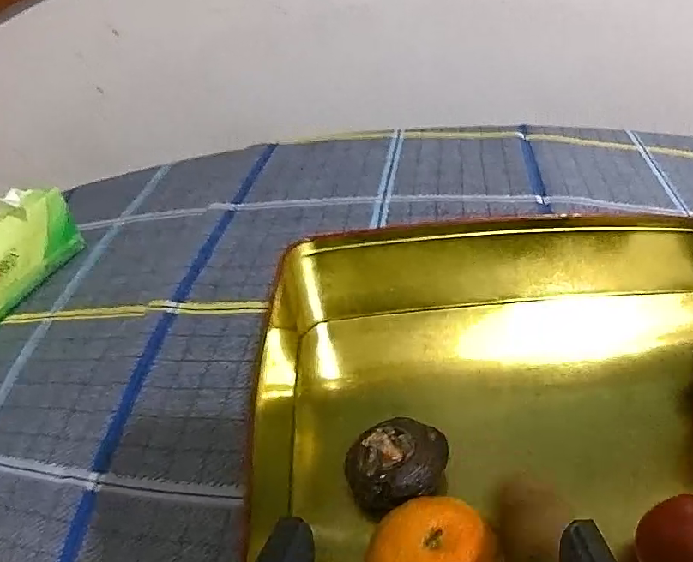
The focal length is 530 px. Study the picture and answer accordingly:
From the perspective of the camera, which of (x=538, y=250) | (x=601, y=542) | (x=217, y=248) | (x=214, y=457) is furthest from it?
(x=217, y=248)

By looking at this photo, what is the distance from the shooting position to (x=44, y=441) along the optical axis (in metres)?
0.224

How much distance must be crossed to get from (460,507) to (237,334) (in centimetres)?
15.6

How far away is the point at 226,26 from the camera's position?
0.514 m

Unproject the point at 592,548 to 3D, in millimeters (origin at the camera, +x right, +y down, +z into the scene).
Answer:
(48, 52, 86)

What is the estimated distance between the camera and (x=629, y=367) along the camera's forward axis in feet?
0.677

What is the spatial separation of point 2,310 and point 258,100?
353 mm

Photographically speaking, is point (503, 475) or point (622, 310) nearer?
point (503, 475)

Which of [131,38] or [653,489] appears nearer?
[653,489]

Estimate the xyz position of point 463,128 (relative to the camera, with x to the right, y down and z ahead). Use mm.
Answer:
(95, -134, 435)

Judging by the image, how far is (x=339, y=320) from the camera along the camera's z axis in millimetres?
249

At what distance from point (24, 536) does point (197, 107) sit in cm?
49.3

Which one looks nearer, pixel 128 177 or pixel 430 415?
pixel 430 415

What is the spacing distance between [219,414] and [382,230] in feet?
0.345

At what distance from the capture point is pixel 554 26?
0.479m

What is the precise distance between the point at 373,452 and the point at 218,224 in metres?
0.231

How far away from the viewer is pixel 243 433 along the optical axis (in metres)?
0.210

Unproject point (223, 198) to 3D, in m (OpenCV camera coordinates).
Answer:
(-0.092, -0.064, 0.385)

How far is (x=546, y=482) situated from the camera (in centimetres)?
16.9

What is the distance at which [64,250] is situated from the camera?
0.352 metres

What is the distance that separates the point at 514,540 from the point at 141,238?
1.037 ft

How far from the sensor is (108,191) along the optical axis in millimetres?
448

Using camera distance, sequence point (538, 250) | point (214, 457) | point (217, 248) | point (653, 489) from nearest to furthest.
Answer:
1. point (653, 489)
2. point (214, 457)
3. point (538, 250)
4. point (217, 248)
